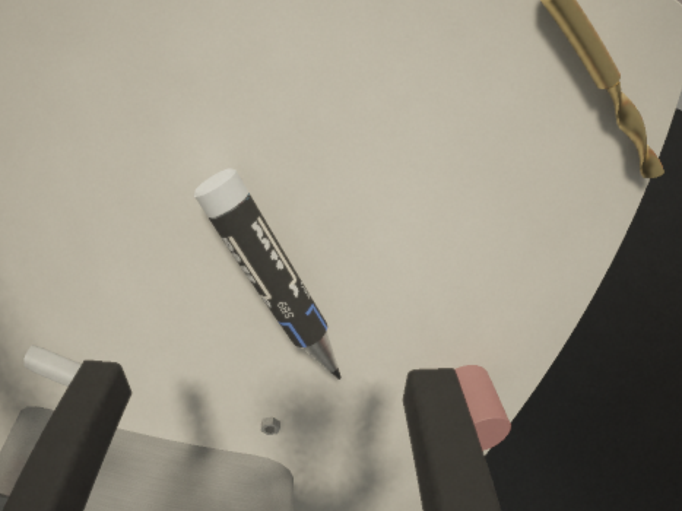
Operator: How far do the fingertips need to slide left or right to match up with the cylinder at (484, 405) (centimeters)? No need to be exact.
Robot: right by 9
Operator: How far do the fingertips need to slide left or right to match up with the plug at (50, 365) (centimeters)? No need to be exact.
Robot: left by 12
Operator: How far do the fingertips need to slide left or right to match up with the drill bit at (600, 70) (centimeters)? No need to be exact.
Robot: right by 12
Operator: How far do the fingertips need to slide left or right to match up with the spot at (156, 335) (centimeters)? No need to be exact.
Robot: left by 6
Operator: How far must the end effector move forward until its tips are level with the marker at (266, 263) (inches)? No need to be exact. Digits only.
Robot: 2
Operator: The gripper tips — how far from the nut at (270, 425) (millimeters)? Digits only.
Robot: 113
